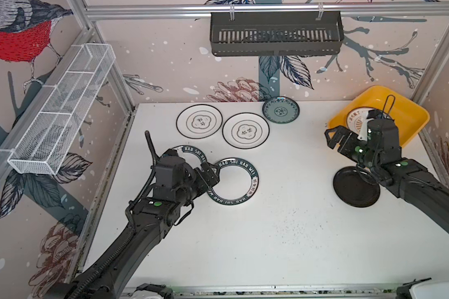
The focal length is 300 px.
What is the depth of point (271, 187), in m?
0.98
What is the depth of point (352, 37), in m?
1.05
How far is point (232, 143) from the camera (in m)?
1.08
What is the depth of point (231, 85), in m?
1.22
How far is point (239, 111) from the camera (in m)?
1.20
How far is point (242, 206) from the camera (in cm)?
92.2
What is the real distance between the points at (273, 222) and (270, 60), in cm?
58.3
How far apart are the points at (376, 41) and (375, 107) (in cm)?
25.9
